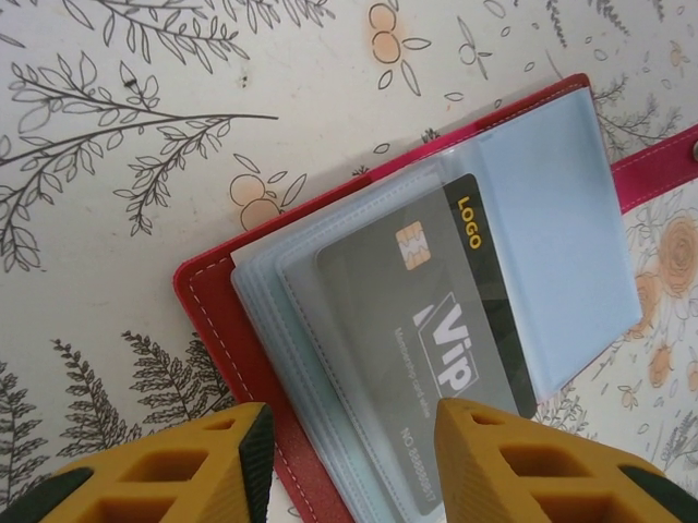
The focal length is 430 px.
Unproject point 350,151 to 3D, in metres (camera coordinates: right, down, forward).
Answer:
(0.002, -0.030, 0.118)

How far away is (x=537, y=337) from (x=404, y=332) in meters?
0.06

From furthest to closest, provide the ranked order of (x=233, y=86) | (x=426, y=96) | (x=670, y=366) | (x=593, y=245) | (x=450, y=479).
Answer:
(x=670, y=366)
(x=593, y=245)
(x=426, y=96)
(x=233, y=86)
(x=450, y=479)

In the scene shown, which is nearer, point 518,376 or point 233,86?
point 233,86

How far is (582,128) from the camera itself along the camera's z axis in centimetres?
15.2

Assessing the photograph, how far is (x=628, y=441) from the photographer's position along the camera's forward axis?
0.20 m

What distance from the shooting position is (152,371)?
0.320ft

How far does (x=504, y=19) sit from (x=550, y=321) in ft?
0.35

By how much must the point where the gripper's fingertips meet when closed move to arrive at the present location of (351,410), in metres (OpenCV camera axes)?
(0.000, 0.004, 0.018)

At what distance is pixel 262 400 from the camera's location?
0.10 m

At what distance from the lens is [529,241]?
146 mm

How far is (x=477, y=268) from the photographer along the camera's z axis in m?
0.13

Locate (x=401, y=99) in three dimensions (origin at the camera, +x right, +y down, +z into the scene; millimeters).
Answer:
(17, -48, 126)

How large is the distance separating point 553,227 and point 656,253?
0.283 feet

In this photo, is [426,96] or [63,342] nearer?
[63,342]

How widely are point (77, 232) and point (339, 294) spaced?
0.194 ft

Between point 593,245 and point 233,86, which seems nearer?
point 233,86

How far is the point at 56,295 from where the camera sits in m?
0.09

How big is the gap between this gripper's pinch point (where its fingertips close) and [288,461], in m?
0.03

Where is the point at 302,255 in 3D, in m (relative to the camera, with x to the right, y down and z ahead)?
(-0.010, -0.001, 0.101)

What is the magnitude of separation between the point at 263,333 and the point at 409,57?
0.09 m

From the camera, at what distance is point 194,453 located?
0.231ft

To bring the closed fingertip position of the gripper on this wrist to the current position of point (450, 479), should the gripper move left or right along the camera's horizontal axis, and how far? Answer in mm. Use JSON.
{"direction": "right", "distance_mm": 18}

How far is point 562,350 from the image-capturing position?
157 millimetres

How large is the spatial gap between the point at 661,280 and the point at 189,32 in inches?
8.81

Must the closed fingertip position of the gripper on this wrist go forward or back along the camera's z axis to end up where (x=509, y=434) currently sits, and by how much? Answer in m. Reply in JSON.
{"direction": "back", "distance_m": 0.021}

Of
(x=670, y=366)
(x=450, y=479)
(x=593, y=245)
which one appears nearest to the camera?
(x=450, y=479)
